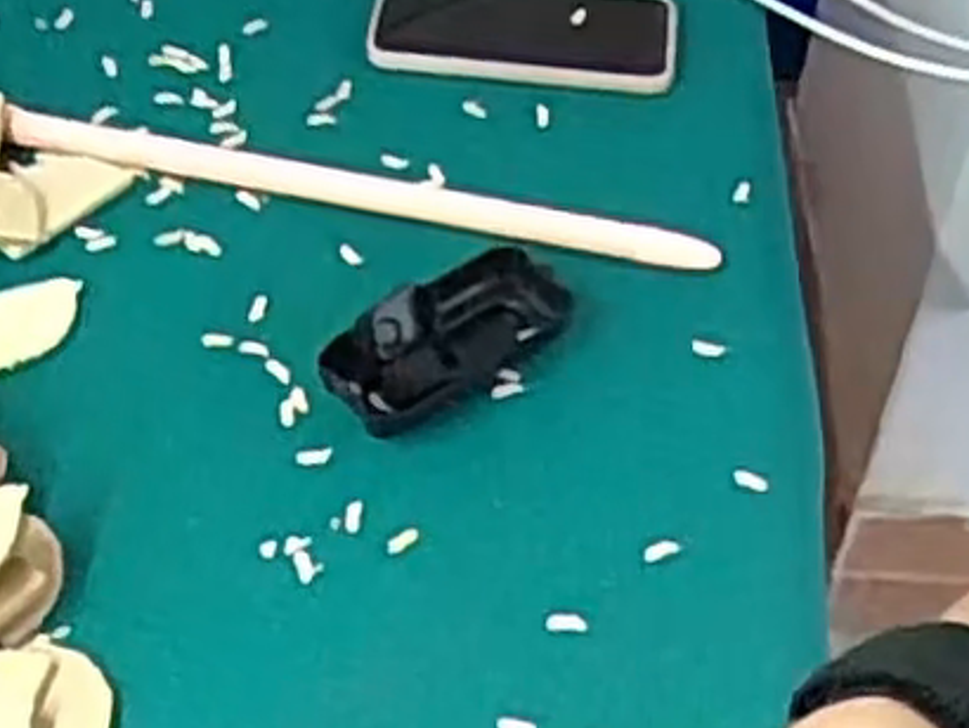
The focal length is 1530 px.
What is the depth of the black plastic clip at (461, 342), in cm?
66.3
